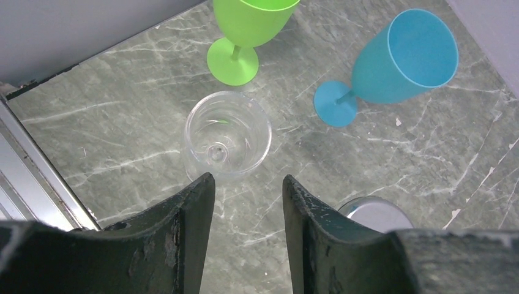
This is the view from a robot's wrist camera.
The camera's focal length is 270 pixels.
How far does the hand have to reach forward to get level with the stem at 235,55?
24.7 cm along the approach axis.
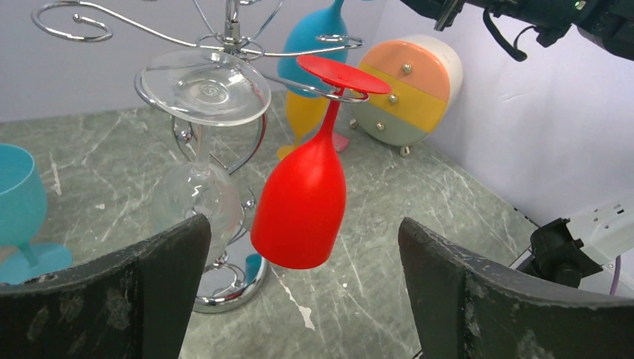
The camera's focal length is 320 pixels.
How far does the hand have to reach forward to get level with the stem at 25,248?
9.2 cm along the approach axis.
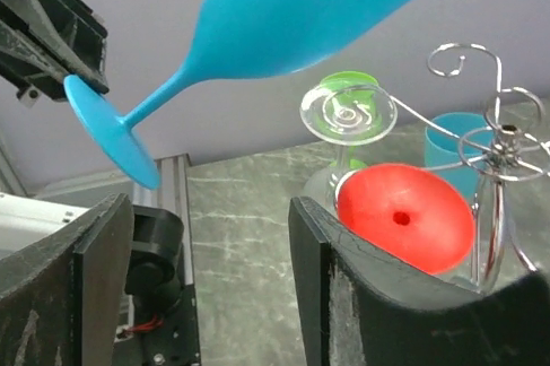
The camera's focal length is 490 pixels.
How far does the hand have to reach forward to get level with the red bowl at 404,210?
7.1 cm along the approach axis.
